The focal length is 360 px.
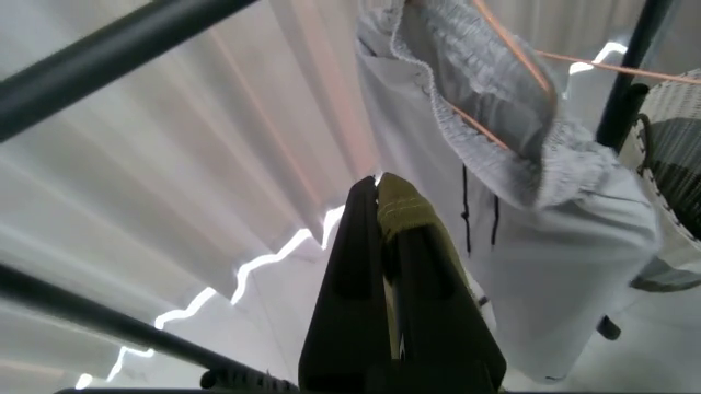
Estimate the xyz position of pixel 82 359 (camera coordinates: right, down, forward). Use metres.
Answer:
(-0.950, 0.570, 1.262)

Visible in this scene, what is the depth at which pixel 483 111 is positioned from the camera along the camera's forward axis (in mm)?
339

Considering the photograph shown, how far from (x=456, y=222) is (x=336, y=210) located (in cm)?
98.9

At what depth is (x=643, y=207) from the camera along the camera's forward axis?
23.8cm

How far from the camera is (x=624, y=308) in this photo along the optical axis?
1.015 m

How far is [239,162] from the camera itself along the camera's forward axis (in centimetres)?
108.4

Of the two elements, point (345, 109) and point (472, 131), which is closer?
point (472, 131)

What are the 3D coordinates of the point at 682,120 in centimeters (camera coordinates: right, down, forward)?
(91.1, -21.7, 96.6)

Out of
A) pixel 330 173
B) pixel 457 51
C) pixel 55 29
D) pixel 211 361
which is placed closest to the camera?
pixel 457 51

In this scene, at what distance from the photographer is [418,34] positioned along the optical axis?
1.046ft

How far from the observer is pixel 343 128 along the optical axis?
3.937ft

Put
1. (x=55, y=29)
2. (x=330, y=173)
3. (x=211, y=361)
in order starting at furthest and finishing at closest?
(x=330, y=173), (x=55, y=29), (x=211, y=361)

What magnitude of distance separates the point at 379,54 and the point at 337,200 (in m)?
1.110

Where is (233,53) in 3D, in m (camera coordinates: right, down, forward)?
(-0.281, -0.360, 0.869)

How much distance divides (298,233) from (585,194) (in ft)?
4.122

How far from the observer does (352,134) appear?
1240mm

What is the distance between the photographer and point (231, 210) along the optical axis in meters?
1.193

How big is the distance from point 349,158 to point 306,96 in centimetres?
32.6

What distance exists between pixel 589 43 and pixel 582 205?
5.340 ft

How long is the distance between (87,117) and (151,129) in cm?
13.4

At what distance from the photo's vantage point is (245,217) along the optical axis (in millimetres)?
1246

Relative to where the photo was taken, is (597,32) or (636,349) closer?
(636,349)

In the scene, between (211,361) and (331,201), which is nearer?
(211,361)
